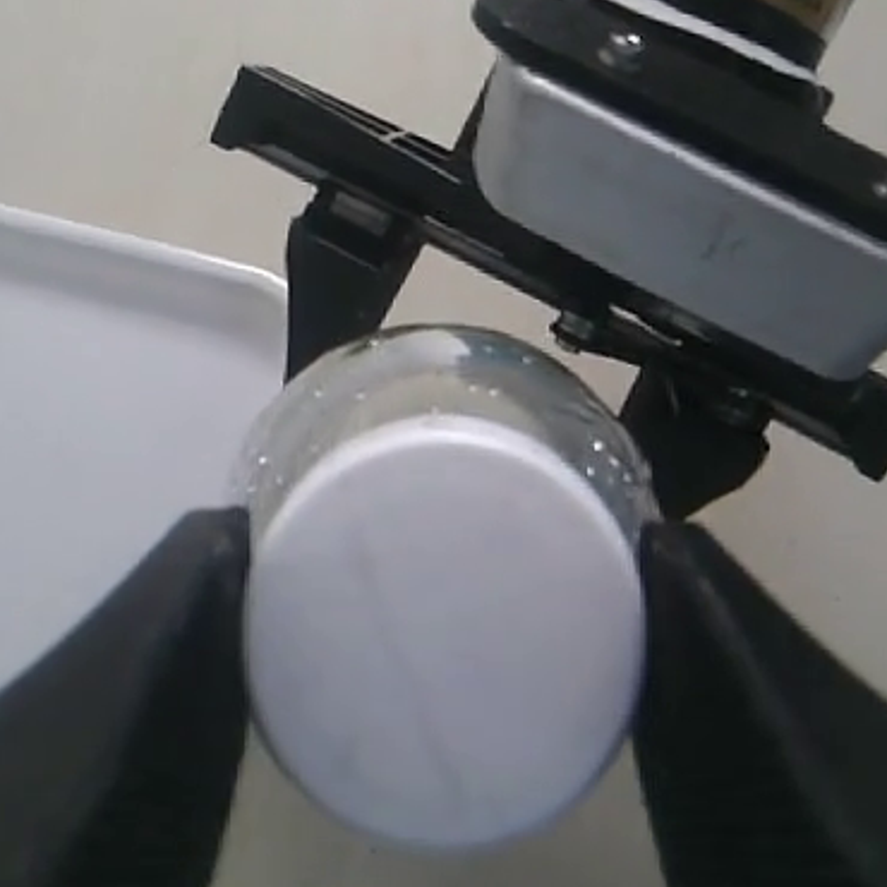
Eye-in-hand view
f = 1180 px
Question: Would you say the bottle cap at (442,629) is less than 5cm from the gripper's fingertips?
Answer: Yes

